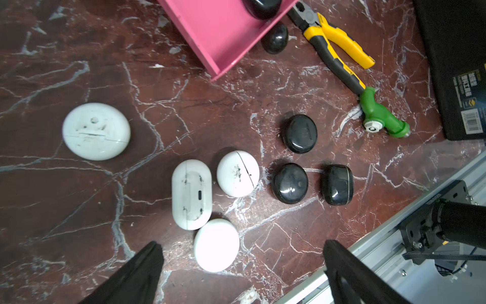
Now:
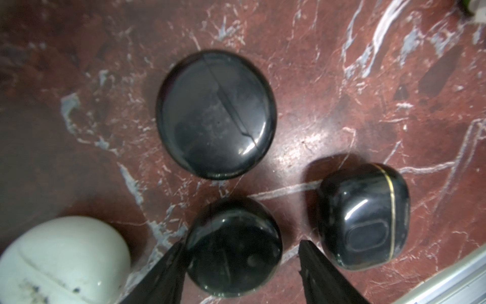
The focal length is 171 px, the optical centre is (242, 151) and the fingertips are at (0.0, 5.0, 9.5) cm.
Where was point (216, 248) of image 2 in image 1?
[289, 175]
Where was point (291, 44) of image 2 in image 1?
[318, 120]
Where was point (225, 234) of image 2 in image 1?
[293, 170]
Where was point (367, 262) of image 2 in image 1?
[340, 201]
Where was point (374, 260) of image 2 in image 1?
[342, 200]
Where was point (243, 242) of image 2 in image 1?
[298, 176]
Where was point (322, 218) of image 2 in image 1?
[324, 183]
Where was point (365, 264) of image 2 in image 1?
[339, 204]
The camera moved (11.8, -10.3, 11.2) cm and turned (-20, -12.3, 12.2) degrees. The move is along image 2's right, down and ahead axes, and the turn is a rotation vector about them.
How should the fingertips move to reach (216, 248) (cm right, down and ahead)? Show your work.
Match in image 1: (289, 175)
Lens distortion: small
With the camera's turn undone = (289, 175) rotated by (20, 12.3, -12.2) degrees = (331, 98)
Parallax in y = 98 - 248 = -150 px
Pixels from centre = 98 - 151 = -53 px
Depth = (focal length · move down - pixels from centre · move ahead) / parallax = (171 · (-10.3) - (-53) · 11.2) / (-150) = (-1761.3 - (-593.6)) / (-150) = -1167.7 / (-150) = 7.8 cm
Right of the camera ≈ -1.2 cm
Down from the camera ≈ 4.2 cm
Offset = (right, down, depth) - fingertips = (-1.2, 4.2, 7.8) - (0.0, 5.0, 9.5) = (-1.2, -0.8, -1.7) cm
If I closed now, would that point be between the fingertips? maybe
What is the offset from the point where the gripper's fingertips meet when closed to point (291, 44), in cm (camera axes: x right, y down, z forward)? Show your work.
Match in image 1: (318, 120)
Lens distortion: small
With the camera's turn undone = (318, 120) rotated by (20, 12.3, -12.2) degrees = (367, 14)
Parallax in x = 367 - 291 = 76 px
Pixels from centre = 367 - 242 = 125 px
Depth = (focal length · move right - pixels from centre · move ahead) / parallax = (171 · 11.8 - 125 · 11.2) / 76 = (2017.8 - 1400) / 76 = 617.8 / 76 = 8.1 cm
Right of the camera ≈ 2.4 cm
Down from the camera ≈ -4.8 cm
Offset = (right, down, depth) - fingertips = (2.4, -4.8, 8.1) - (0.0, 5.0, 9.5) = (2.4, -9.8, -1.4) cm
If I closed now, would that point be between the fingertips? no
